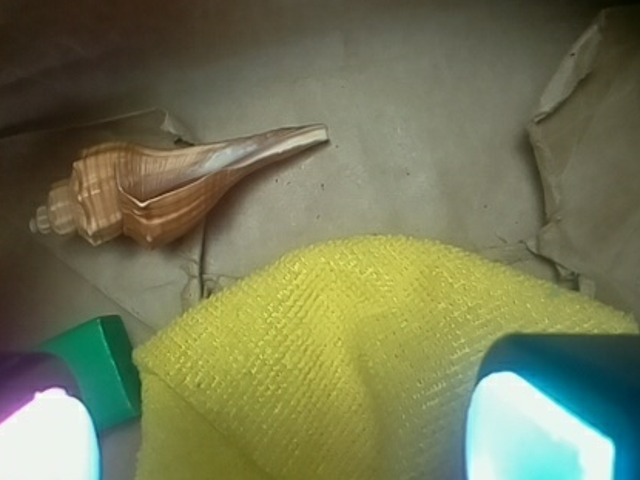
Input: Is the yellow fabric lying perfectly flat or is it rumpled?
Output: It is rumpled, with soft folds in it.
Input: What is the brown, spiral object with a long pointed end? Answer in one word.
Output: Shell
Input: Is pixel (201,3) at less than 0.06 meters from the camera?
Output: no
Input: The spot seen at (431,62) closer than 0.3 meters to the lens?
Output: yes
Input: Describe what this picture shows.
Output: A brown spiral seashell, a yellow textured cloth and a green block lie on a creased brownish surface, with the gripper's brightly lit fingers at the bottom corners.
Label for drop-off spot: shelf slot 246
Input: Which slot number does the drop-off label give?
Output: Slot 246
